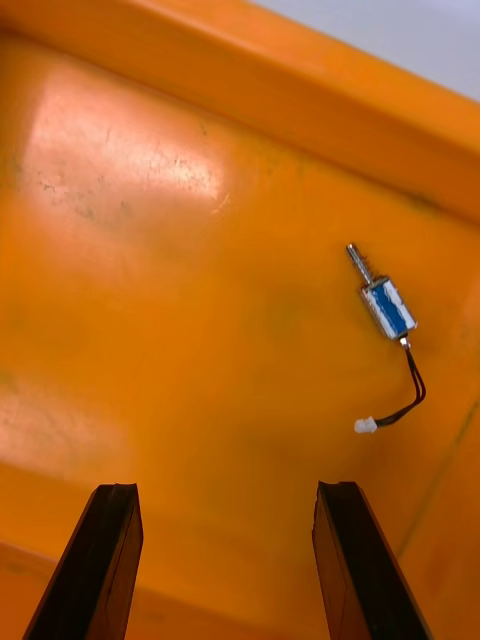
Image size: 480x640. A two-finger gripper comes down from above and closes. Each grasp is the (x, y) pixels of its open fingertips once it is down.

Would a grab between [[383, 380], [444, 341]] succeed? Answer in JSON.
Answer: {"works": false, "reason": "slips"}

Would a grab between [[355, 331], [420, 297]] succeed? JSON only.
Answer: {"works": true}

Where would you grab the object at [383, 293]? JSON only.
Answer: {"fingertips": [[352, 328], [416, 289]]}

